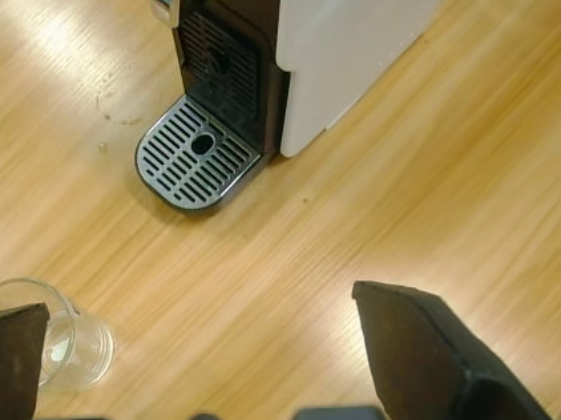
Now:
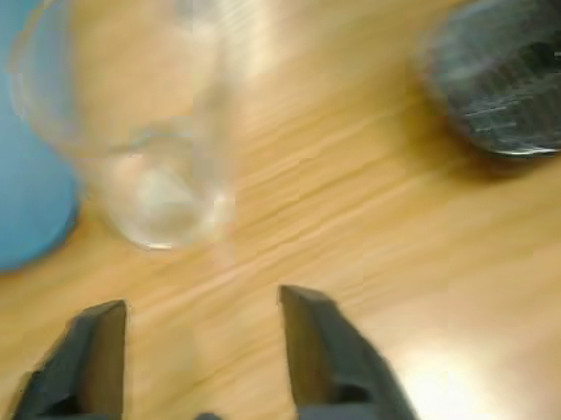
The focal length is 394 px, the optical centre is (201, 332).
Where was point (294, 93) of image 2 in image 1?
[88, 198]
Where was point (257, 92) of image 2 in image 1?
[67, 204]
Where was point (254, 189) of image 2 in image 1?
[83, 262]
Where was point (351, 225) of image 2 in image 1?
[142, 267]
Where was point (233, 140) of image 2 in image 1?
[62, 237]
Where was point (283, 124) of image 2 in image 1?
[88, 219]
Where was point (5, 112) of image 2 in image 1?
out of view
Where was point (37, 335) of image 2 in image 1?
out of view
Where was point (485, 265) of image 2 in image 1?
[218, 266]
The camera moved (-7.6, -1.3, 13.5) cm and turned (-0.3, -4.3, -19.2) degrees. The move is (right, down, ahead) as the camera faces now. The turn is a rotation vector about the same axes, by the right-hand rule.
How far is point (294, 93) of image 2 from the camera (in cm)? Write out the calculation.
Same point in image 1: (88, 198)
Lens distortion: small
Without the rotation = (88, 198) rotated by (0.3, 4.3, 19.2) degrees = (168, 173)
Shift in x = 168 − 294 = -126 px
Pixels from centre = 168 − 201 = -33 px
Depth = (focal length × move right − pixels from centre × move ahead) ÷ shift = (394 × (-7.6) − (-33) × 13.5) ÷ (-126) = (-2994.4 − (-445.5)) ÷ (-126) = -2548.9 ÷ (-126) = 20.2 cm
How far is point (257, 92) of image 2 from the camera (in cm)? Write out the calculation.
Same point in image 1: (67, 204)
Lens distortion: small
Without the rotation = (67, 204) rotated by (0.3, 4.3, 19.2) degrees = (147, 173)
Shift in x = 147 − 257 = -110 px
Pixels from centre = 147 − 201 = -54 px
Depth = (focal length × move right − pixels from centre × move ahead) ÷ shift = (394 × (-7.6) − (-54) × 13.5) ÷ (-110) = (-2994.4 − (-729)) ÷ (-110) = -2265.4 ÷ (-110) = 20.6 cm
